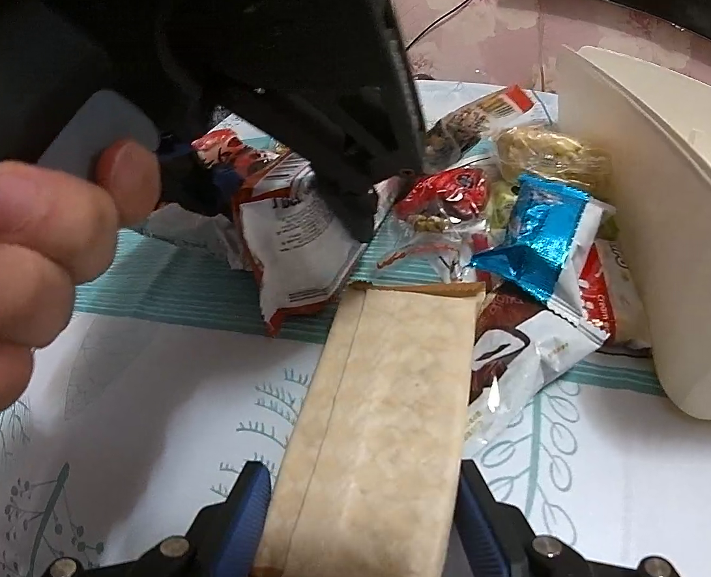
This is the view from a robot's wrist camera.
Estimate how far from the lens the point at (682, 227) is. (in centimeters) 11.0 centimetres.
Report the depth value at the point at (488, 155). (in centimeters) 21.1 centimetres.
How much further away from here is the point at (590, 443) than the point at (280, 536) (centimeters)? 2.8 centimetres.
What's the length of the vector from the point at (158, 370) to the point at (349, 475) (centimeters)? 11.7 centimetres.
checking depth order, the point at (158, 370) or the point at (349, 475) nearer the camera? The point at (349, 475).
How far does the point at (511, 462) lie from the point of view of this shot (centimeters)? 12.1 centimetres.
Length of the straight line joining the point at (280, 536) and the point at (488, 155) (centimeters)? 21.1 centimetres.
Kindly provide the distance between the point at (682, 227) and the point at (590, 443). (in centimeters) 8.9 centimetres.
